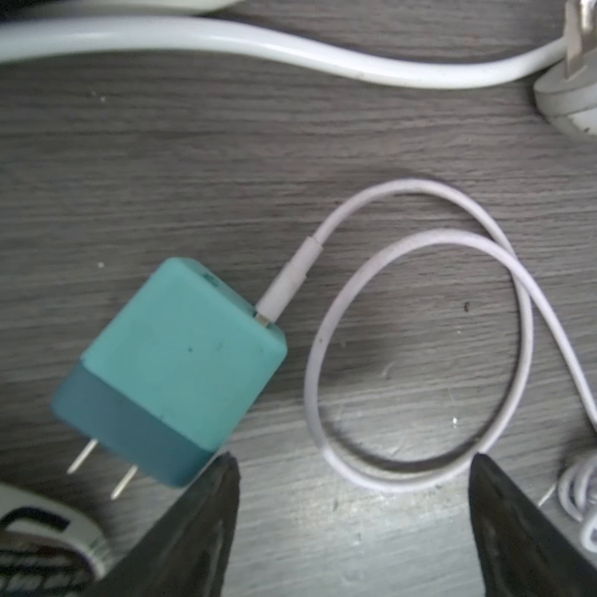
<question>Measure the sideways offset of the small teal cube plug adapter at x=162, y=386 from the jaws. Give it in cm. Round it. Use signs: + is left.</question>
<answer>+4</answer>
